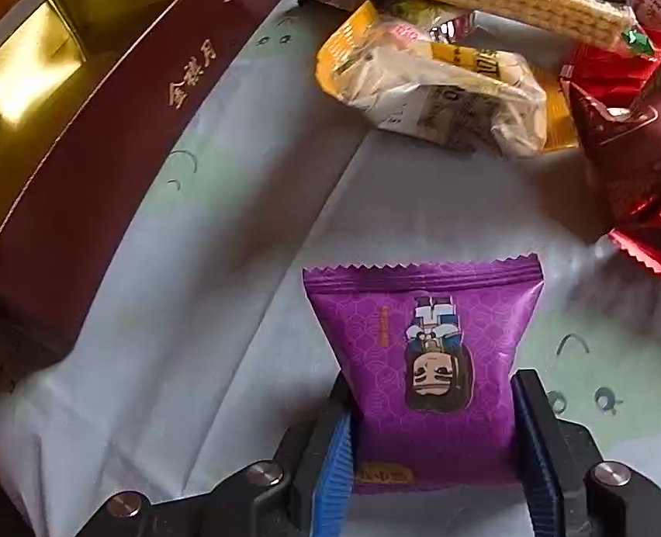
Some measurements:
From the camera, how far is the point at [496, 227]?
about 14.7 cm
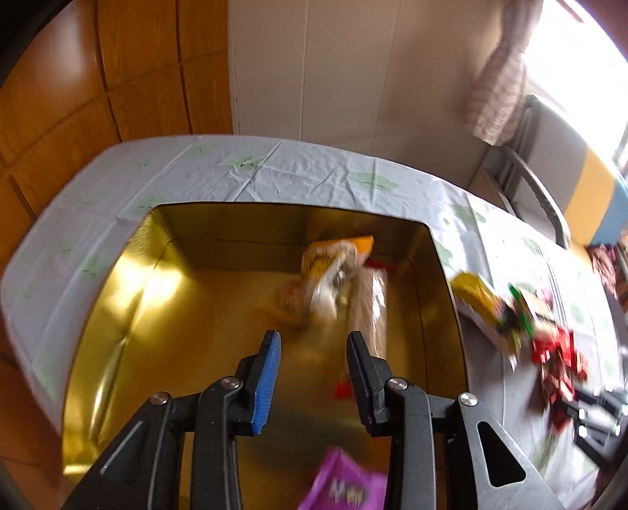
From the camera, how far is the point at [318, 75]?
about 87.9 cm
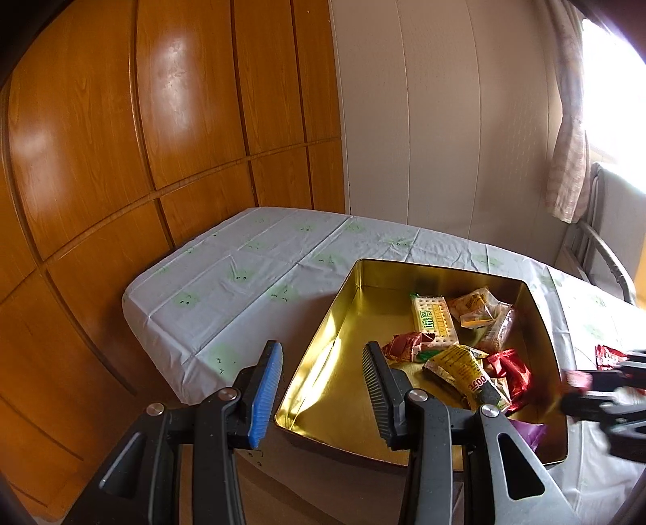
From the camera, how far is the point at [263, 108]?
about 77.6 cm
